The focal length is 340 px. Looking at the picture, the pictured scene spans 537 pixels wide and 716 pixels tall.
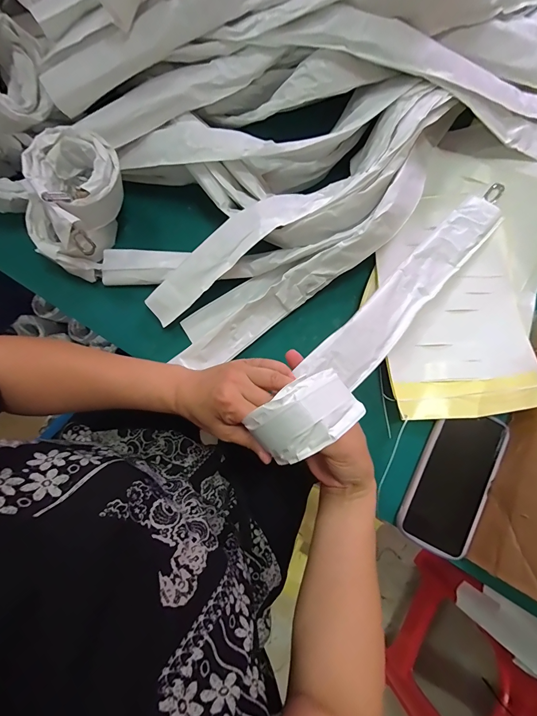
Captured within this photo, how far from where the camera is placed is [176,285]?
1.348ft

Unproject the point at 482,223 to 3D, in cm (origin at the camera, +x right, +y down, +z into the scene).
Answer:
(27.9, -17.4, 44.1)

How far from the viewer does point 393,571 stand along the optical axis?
1.075m

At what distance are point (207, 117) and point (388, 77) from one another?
230 millimetres

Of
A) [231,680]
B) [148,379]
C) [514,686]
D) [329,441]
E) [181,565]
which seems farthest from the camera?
[514,686]

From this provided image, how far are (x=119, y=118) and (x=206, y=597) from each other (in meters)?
0.506

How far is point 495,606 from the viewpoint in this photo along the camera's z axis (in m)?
0.707

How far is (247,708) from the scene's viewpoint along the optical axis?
0.217 m

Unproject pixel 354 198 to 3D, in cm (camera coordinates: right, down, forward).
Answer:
(9.7, -18.0, 38.2)

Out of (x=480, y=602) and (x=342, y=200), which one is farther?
(x=480, y=602)

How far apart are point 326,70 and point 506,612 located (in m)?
0.989

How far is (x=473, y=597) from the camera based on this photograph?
0.757m

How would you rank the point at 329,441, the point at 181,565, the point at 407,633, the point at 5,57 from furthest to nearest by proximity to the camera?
the point at 407,633 → the point at 5,57 → the point at 329,441 → the point at 181,565

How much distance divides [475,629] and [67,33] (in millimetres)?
1580

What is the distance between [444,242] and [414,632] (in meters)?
1.047

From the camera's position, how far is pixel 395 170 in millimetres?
383

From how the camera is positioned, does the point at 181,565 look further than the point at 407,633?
No

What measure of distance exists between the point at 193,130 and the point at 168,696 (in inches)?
20.04

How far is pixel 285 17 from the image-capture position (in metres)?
0.376

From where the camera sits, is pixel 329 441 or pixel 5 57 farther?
pixel 5 57

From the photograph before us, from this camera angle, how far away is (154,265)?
425mm

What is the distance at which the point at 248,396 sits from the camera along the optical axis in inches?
12.49

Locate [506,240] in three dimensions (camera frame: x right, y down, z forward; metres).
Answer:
(0.328, -0.162, 0.467)
